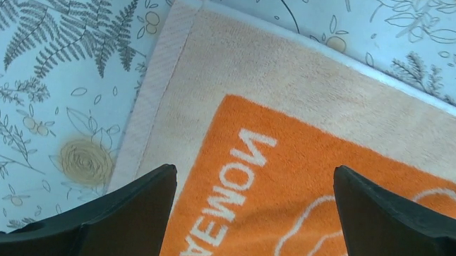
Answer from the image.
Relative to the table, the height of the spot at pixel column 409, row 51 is 0cm.
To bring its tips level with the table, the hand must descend 7cm.
